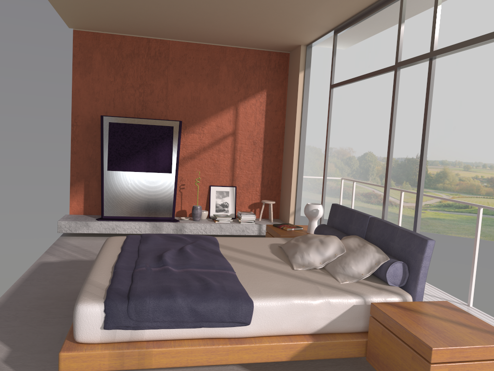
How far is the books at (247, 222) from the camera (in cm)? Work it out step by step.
Opposite edges: (238, 221), (255, 222)
Real size: about 27.9 cm
Apparent size = sqrt((255 - 238)^2 + (222 - 221)^2) = 17 px
Focal length: about 430 px
Depth = focal length * real size / apparent size = 430 * 27.9 / 17 = 705.7 cm
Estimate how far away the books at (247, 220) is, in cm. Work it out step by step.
Opposite edges: (238, 220), (254, 221)
Real size: about 27.0 cm
Apparent size = sqrt((254 - 238)^2 + (221 - 220)^2) = 16 px
Depth = focal length * real size / apparent size = 430 * 27.0 / 16 = 725.6 cm
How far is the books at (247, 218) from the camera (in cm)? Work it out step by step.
Opposite edges: (237, 216), (255, 218)
Real size: about 30.0 cm
Apparent size = sqrt((255 - 237)^2 + (218 - 216)^2) = 18 px
Depth = focal length * real size / apparent size = 430 * 30.0 / 18 = 716.7 cm
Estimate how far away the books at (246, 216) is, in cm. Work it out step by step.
Opposite edges: (237, 215), (256, 216)
Real size: about 31.3 cm
Apparent size = sqrt((256 - 237)^2 + (216 - 215)^2) = 19 px
Depth = focal length * real size / apparent size = 430 * 31.3 / 19 = 708.4 cm
